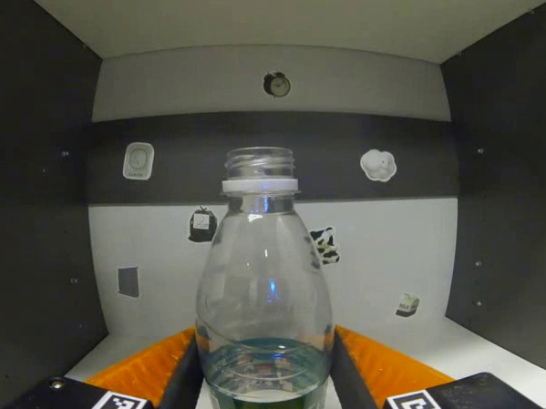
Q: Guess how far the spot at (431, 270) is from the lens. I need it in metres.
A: 0.357 m
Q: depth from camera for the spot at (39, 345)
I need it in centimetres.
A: 17.5 cm
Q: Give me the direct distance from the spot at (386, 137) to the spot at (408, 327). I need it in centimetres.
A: 30.5 cm
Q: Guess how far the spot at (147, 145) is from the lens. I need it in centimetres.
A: 31.2 cm
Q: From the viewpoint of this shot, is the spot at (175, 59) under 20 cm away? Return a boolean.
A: false
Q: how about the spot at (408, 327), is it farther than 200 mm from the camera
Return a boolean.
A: true
